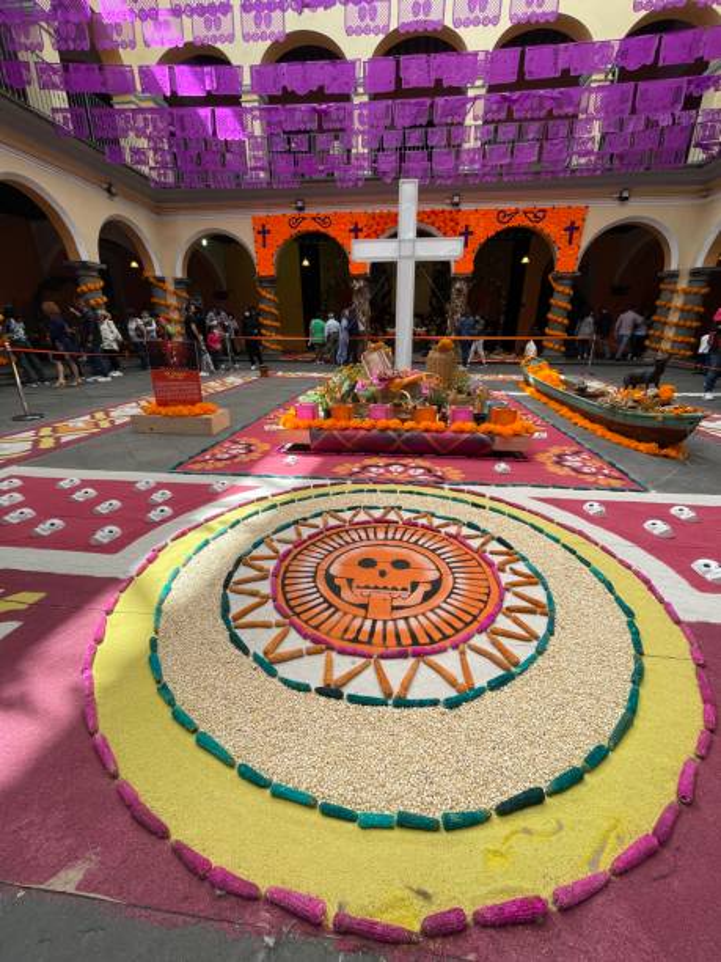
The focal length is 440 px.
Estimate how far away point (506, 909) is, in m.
1.080
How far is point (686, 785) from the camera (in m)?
1.386
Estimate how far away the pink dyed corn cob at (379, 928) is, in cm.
105.1
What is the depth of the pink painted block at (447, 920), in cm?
105.5
